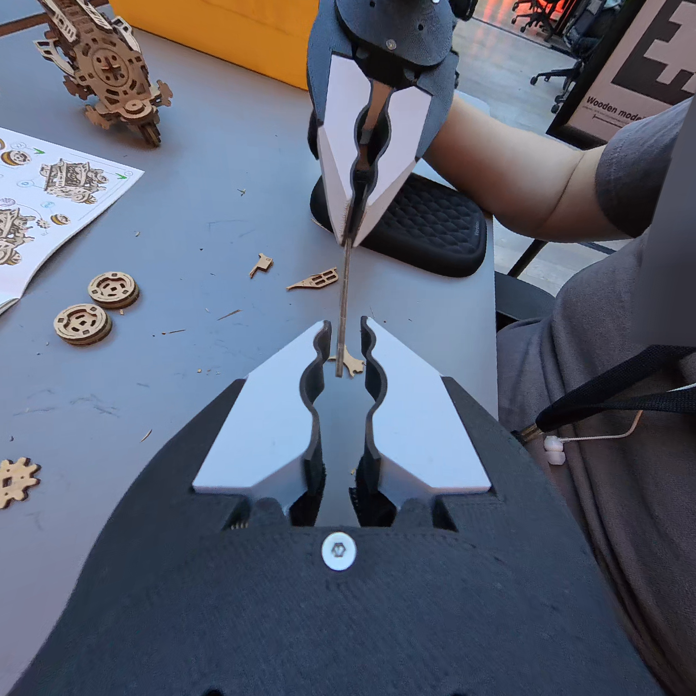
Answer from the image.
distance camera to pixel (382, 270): 26.9 cm
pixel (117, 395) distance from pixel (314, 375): 14.2 cm
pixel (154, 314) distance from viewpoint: 20.0 cm
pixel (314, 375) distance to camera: 10.3 cm
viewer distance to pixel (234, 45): 37.9 cm
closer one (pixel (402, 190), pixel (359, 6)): pixel (359, 6)
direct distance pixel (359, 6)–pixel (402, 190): 15.3 cm
